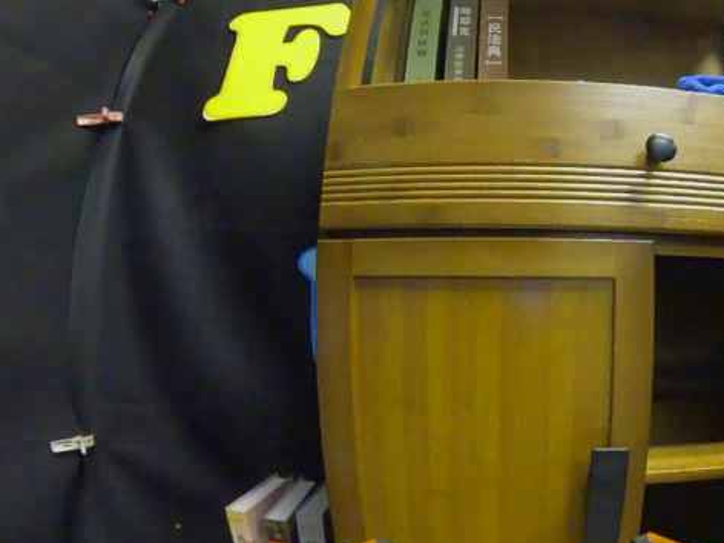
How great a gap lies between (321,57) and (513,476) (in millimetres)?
913

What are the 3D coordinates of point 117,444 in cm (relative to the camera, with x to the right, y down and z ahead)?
(-56.0, 38.6, 91.2)

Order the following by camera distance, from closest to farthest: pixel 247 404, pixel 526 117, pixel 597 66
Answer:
1. pixel 526 117
2. pixel 597 66
3. pixel 247 404

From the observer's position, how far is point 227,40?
963 millimetres

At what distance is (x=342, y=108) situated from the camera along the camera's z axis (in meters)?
0.42

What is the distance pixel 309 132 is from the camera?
2.962 feet

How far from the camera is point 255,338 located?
89.6cm

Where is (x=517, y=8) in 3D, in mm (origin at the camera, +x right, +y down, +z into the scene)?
(239, -557, 752)

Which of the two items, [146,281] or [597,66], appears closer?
[597,66]

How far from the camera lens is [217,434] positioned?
0.91m

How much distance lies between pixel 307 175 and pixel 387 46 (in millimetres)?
369

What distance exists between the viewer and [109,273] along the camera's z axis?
0.94 m

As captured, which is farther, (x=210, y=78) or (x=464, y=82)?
(x=210, y=78)

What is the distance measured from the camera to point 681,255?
1.082 ft

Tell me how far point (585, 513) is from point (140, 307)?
89.5 cm

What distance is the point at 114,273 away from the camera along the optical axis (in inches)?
37.07

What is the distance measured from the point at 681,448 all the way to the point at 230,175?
2.923ft

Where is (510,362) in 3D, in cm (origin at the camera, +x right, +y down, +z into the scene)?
(11.6, 8.3, 37.0)

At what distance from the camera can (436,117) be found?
398mm

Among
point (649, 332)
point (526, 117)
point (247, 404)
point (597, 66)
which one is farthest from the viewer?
point (247, 404)

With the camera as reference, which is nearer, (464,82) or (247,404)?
(464,82)

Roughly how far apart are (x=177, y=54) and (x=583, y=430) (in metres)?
1.14

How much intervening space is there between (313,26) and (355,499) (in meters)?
0.98
